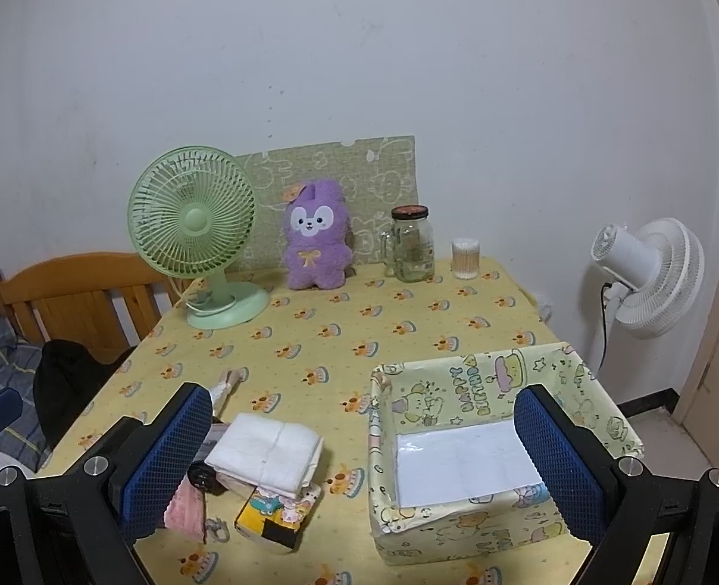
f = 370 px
Prompt: how far apart the open paper-wrapped box near (490, 391) and pixel (631, 391)
Give it in inches. Leave out the unit.
Response: 44.3

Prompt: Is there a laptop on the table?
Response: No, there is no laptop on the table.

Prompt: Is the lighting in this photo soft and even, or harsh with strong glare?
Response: Soft and even

Prompt: How far from the camera would you say pixel (347, 483) is (inches)? Leave out the unit.
Response: 12.6

Prompt: Is the distance from the camera to pixel (631, 391) greater than the distance to pixel (428, 348)?
Response: Yes

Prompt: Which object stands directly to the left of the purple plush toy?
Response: A green fan

Prompt: Checking: how far is the open paper-wrapped box near (490, 391) from my camera right now (inches)? Leave out the unit.
Response: 12.9

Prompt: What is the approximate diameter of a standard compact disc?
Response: A standard compact disc is about 12 centimetres across.

